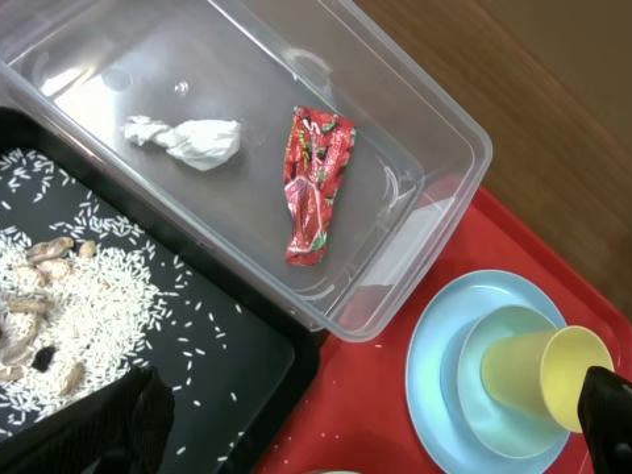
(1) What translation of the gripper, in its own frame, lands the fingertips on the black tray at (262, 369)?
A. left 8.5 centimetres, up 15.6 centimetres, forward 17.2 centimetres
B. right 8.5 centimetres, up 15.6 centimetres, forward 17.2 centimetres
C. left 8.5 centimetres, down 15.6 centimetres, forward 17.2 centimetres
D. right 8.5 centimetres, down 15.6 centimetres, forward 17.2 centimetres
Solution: C
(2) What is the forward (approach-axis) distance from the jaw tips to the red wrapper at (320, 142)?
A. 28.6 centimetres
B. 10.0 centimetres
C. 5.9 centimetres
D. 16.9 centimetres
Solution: A
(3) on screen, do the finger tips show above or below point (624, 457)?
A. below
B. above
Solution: B
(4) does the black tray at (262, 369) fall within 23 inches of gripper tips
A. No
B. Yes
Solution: B
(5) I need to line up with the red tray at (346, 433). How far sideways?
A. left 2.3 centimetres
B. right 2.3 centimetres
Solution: A
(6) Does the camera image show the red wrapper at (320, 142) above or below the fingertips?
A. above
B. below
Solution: A
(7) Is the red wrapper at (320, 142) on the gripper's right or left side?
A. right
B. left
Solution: B
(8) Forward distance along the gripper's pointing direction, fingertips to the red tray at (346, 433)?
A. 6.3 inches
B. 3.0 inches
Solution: A
